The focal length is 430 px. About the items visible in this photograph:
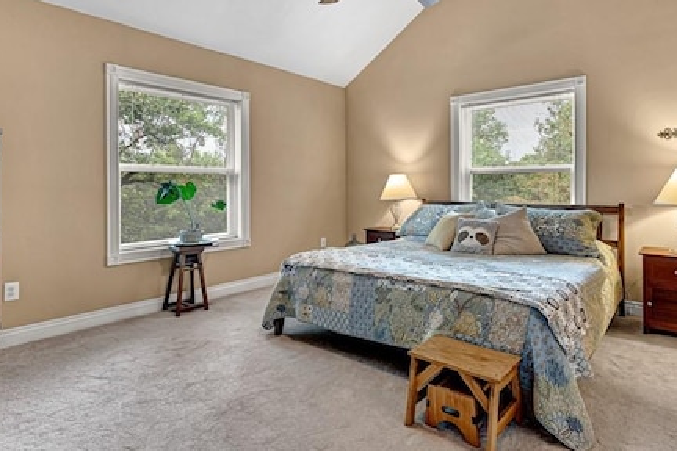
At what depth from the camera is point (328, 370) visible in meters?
2.68

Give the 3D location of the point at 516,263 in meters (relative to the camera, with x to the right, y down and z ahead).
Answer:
(1.21, 0.25, 2.84)

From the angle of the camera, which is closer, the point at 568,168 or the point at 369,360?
the point at 369,360

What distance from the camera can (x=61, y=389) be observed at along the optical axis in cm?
258

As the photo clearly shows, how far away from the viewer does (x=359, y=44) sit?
4822mm

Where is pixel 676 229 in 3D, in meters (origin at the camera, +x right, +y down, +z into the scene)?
(2.76, 0.03, 3.29)

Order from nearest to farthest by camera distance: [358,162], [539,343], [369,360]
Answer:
[539,343] → [369,360] → [358,162]

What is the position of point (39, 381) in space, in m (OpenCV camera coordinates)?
(-1.69, 0.87, 2.68)

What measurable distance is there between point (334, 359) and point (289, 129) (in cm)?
292

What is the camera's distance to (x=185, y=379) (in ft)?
8.66

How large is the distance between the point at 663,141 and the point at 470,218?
1708 millimetres

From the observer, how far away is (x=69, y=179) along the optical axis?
3436 mm

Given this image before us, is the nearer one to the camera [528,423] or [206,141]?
[528,423]

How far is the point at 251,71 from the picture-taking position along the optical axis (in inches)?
177

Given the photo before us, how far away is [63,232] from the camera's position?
136 inches

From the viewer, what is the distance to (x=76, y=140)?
11.3 feet

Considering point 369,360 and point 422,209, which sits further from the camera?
point 422,209

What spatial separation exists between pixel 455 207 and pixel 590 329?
1.86 m

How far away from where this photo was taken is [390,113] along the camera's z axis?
5096 millimetres

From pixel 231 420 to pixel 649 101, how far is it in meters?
3.84

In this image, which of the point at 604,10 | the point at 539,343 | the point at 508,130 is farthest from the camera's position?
the point at 508,130

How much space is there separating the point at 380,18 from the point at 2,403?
14.6 ft

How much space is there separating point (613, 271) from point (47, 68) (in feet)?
15.0
